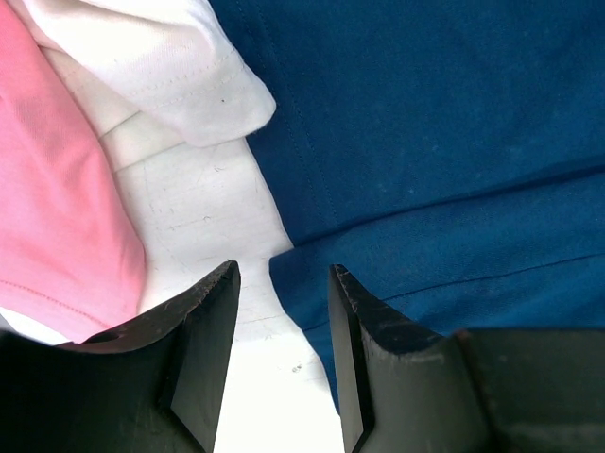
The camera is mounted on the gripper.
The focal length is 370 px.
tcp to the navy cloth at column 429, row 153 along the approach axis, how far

approximately 0.043 m

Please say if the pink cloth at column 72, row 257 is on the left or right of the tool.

left

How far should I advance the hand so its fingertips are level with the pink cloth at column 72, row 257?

approximately 0.026 m

